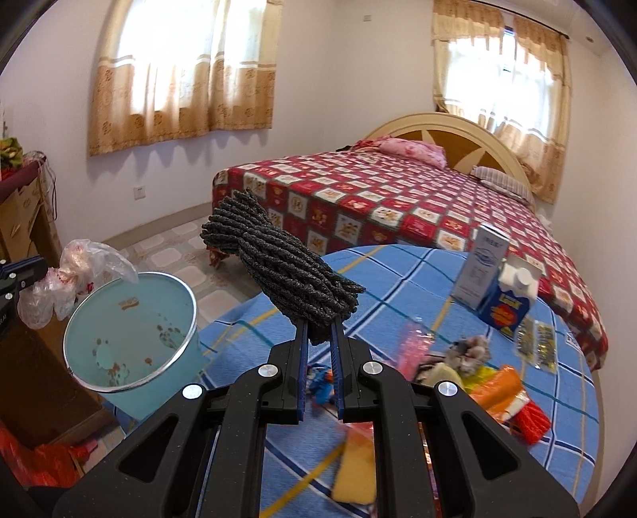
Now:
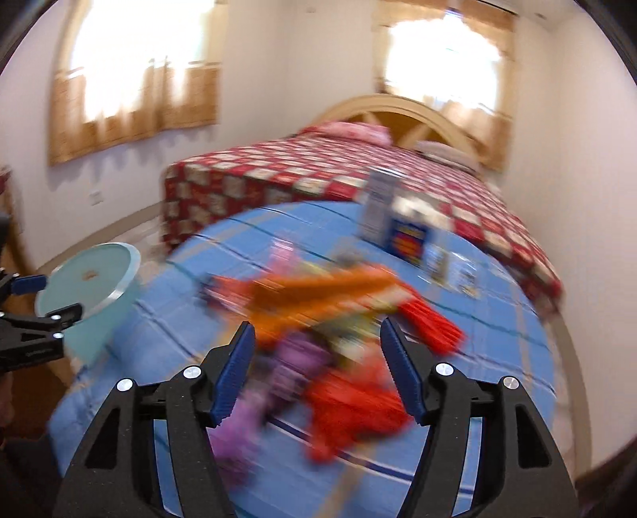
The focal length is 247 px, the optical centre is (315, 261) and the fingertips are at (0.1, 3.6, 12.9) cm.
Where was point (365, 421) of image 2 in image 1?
out of view
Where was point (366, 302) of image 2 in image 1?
[500, 417]
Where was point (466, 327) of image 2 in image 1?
[548, 410]
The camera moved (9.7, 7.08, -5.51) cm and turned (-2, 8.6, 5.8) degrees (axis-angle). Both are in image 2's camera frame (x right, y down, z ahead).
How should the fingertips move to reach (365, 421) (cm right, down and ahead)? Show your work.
In image 1: out of view, so can't triangulate
Estimated depth ≈ 14.3 cm
Right of the camera ≈ 3.5 cm
Down from the camera ≈ 11.2 cm
Offset = (right, down, depth) − fingertips = (3.5, 11.2, 14.3) − (0.1, 3.6, 12.9) = (3.4, 7.6, 1.4) cm
Between the fingers? no
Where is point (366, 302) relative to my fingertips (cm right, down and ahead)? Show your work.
In image 1: (500, 417)
Lens distortion: too large to triangulate
Estimated depth ≈ 20.9 cm
Right of the camera ≈ 4.4 cm
Down from the camera ≈ 3.6 cm
Offset = (right, down, depth) − fingertips = (4.4, 3.6, 20.9) − (0.1, 3.6, 12.9) = (4.3, 0.0, 8.0) cm
Between the fingers? no
